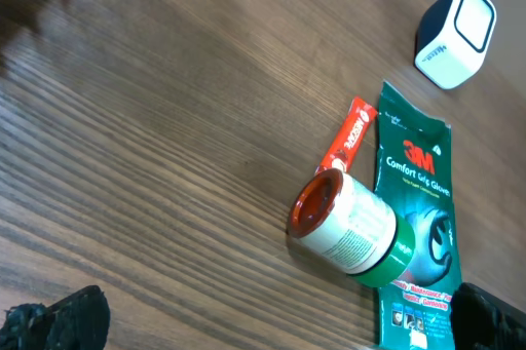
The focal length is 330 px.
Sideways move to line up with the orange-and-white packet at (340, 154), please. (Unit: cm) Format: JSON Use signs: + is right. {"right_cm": 5.8}
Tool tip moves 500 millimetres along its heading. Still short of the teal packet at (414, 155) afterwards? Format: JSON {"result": false}
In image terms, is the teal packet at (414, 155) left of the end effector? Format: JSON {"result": false}
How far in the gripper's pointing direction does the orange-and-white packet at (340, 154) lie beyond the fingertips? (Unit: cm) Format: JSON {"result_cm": 23.8}
